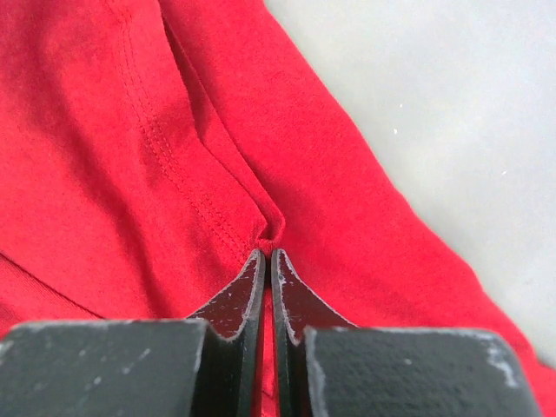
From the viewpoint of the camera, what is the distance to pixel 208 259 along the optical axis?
17.4 centimetres

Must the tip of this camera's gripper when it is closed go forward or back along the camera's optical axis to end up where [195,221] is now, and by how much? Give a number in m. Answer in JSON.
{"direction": "forward", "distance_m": 0.025}

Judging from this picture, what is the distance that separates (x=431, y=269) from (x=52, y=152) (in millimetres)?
211

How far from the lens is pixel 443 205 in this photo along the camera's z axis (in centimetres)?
20.5

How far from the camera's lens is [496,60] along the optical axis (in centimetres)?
20.9

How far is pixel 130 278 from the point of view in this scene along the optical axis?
171 millimetres

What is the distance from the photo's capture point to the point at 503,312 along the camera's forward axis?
0.687 feet

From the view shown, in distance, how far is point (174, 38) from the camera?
17.9 cm

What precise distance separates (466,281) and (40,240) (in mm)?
231

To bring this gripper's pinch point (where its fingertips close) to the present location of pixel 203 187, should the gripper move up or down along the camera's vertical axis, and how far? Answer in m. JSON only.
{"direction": "up", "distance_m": 0.033}

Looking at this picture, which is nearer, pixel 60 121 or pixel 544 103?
pixel 60 121

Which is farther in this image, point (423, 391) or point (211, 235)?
point (211, 235)

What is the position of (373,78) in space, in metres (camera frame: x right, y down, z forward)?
(0.056, -0.078, 0.198)

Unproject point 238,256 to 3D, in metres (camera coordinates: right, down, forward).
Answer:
(-0.020, 0.023, 0.175)

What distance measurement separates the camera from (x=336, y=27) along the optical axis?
0.20 meters

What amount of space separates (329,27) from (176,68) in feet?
0.30

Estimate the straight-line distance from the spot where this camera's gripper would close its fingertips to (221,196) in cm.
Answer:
4.6

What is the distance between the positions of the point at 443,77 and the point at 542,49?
0.232ft

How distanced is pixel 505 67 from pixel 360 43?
0.311ft

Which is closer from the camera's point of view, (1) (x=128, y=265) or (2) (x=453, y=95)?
(1) (x=128, y=265)

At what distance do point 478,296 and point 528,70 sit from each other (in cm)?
14.5

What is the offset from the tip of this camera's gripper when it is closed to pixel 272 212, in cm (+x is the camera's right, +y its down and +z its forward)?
(0.1, -2.0, 2.9)

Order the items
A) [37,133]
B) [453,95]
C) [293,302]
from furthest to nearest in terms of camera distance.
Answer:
[453,95]
[37,133]
[293,302]

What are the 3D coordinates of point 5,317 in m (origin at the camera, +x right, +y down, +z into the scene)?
(-0.134, 0.052, 0.166)

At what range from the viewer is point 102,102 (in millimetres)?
175

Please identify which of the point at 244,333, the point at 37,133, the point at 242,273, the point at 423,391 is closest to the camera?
the point at 423,391

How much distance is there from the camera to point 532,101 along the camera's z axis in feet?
0.70
